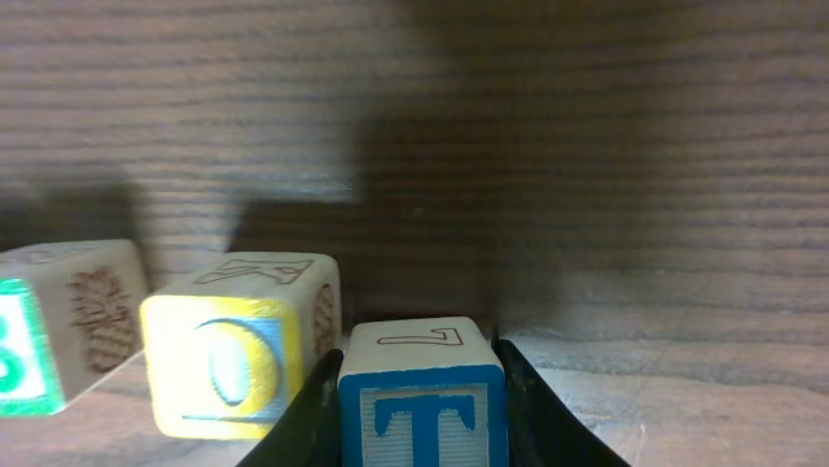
For a two-finger grasp, how wide is the shell-sided cube seen at (242, 322) in inches? Just the number. Answer: 1.5
How far into the scene is the shell-sided cube seen at (242, 322), counting from the camera in inches? Just the number. Answer: 3.0
